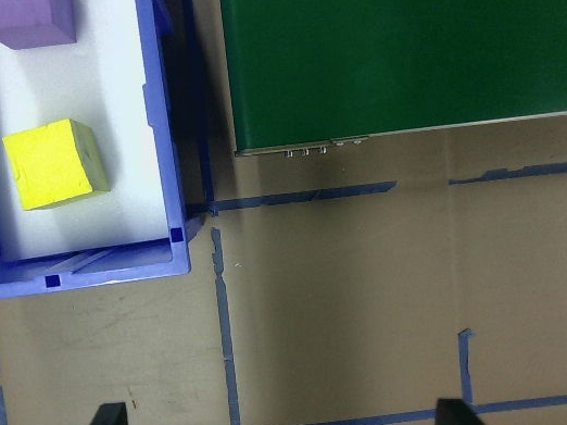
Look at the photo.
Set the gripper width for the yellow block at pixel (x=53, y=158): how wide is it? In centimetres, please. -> approximately 7.3 cm
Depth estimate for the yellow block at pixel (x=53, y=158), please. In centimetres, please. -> approximately 40.1 cm
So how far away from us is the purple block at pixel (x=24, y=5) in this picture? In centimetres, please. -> approximately 39.3 cm
